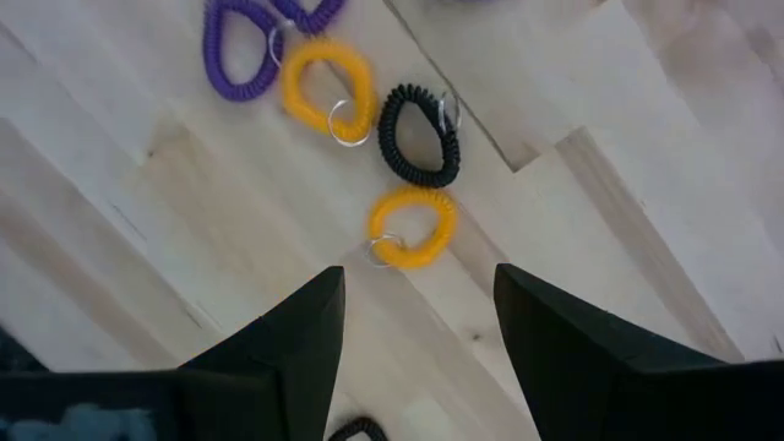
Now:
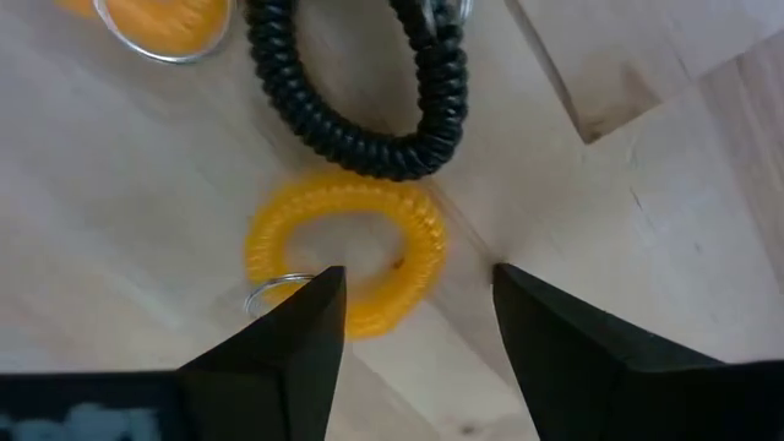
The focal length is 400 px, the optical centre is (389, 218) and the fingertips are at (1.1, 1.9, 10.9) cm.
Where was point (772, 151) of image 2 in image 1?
[594, 177]
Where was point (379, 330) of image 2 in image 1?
[425, 262]
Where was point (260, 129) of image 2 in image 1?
[378, 172]
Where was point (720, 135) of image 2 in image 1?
[569, 169]
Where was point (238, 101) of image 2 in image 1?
[370, 160]
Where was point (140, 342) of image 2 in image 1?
[302, 276]
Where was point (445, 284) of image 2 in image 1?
[456, 241]
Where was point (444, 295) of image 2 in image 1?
[456, 247]
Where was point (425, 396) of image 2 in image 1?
[450, 312]
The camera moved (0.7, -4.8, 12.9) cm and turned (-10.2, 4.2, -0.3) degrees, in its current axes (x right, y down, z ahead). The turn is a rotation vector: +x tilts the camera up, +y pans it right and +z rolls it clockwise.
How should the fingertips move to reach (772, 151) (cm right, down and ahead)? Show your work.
Match in image 1: (594, 177)
Lens distortion: small
Corrected for the turn = (594, 177) rotated by (10.2, -4.2, 0.3) degrees = (565, 107)
Parallax in x = 565 - 772 = -207 px
Pixels from centre = 565 - 389 = 176 px
Depth = (focal length * move right - pixels from centre * move ahead) / parallax = (400 * 0.7 - 176 * 12.9) / (-207) = (280 - 2270.4) / (-207) = -1990.4 / (-207) = 9.6 cm
Right of the camera = (x - centre x) * depth / focal length = (772 - 389) * 9.6 / 400 = 9.2 cm
Down from the camera = (y - centre y) * depth / focal length = (151 - 218) * 9.6 / 400 = -1.6 cm
Offset = (right, down, depth) - fingertips = (9.2, -1.6, 9.6) - (1.1, 1.9, 10.9) = (8.1, -3.5, -1.3) cm
If I closed now, would that point be between the fingertips? no
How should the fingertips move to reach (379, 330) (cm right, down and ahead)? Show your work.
Match in image 1: (425, 262)
Lens distortion: small
Corrected for the turn = (425, 262) rotated by (10.2, -4.2, 0.3) degrees = (395, 191)
Parallax in y = 191 - 330 = -139 px
Pixels from centre = 191 - 218 = -27 px
Depth = (focal length * move down - pixels from centre * move ahead) / parallax = (400 * (-4.8) - (-27) * 12.9) / (-139) = (-1920 - (-348.3)) / (-139) = -1571.7 / (-139) = 11.3 cm
Right of the camera = (x - centre x) * depth / focal length = (379 - 389) * 11.3 / 400 = -0.3 cm
Down from the camera = (y - centre y) * depth / focal length = (330 - 218) * 11.3 / 400 = 3.2 cm
Offset = (right, down, depth) - fingertips = (-0.3, 3.2, 11.3) - (1.1, 1.9, 10.9) = (-1.4, 1.3, 0.4) cm
If I closed now, would that point be between the fingertips? maybe
